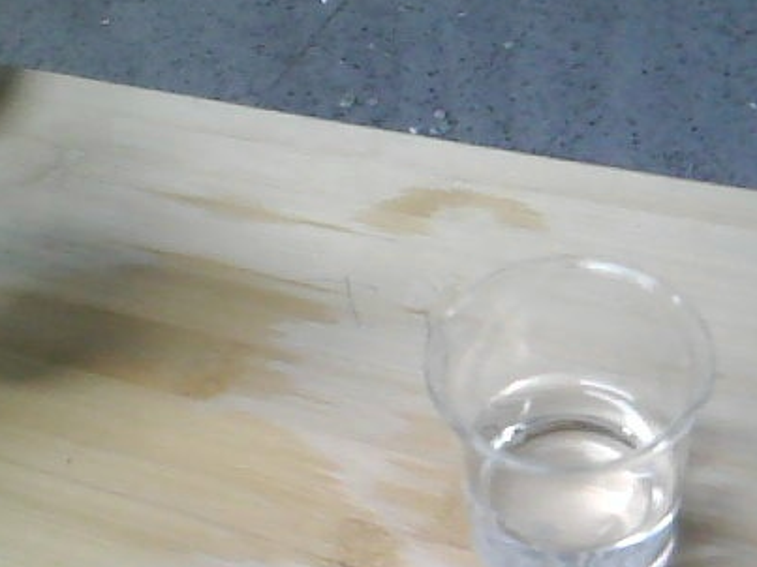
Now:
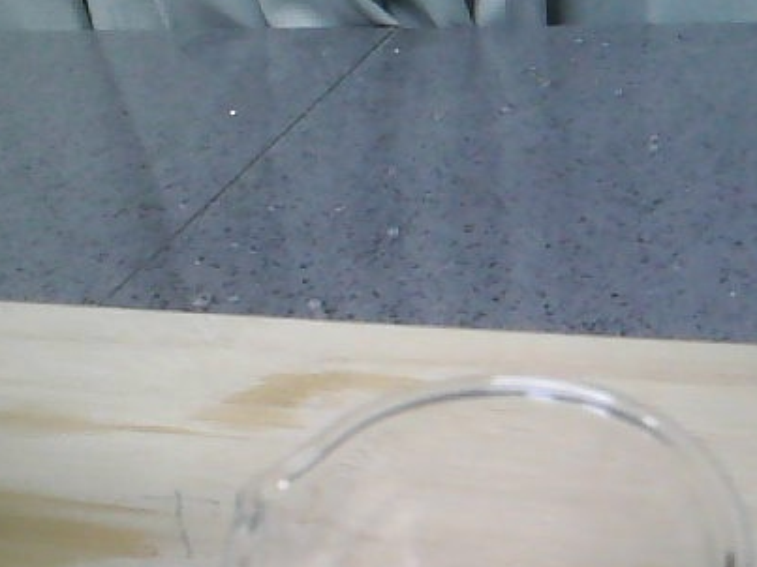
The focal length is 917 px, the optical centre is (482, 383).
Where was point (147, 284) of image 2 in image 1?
[300, 81]
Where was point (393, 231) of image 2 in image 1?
[509, 44]
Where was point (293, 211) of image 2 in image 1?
[421, 14]
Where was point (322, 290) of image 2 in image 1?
[445, 100]
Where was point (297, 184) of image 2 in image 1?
out of view
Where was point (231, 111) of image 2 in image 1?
out of view
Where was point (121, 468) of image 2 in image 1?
[304, 254]
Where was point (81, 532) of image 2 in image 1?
[282, 300]
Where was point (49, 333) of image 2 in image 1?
[236, 131]
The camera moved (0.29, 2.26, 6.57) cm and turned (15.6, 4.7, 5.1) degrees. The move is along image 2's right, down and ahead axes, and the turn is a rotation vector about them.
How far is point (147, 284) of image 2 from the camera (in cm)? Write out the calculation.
In image 1: (300, 81)
Lens distortion: small
Corrected for the turn = (300, 81) rotated by (-15.6, -4.7, -5.1) degrees = (216, 357)
Parallax in y = 357 - 284 = 73 px
Pixels from centre = 357 - 383 = -26 px
Depth = (focal length × move down - pixels from centre × move ahead) / parallax = (917 × 2.26 - (-26) × 6.57) / 73 = (2072.42 - (-170.82)) / 73 = 2243.24 / 73 = 30.7 cm
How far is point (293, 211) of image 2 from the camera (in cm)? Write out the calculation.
In image 1: (421, 14)
Lens distortion: small
Corrected for the turn = (421, 14) rotated by (-15.6, -4.7, -5.1) degrees = (331, 289)
Parallax in y = 289 - 211 = 78 px
Pixels from centre = 289 - 383 = -94 px
Depth = (focal length × move down - pixels from centre × move ahead) / parallax = (917 × 2.26 - (-94) × 6.57) / 78 = (2072.42 - (-617.58)) / 78 = 2690 / 78 = 34.5 cm
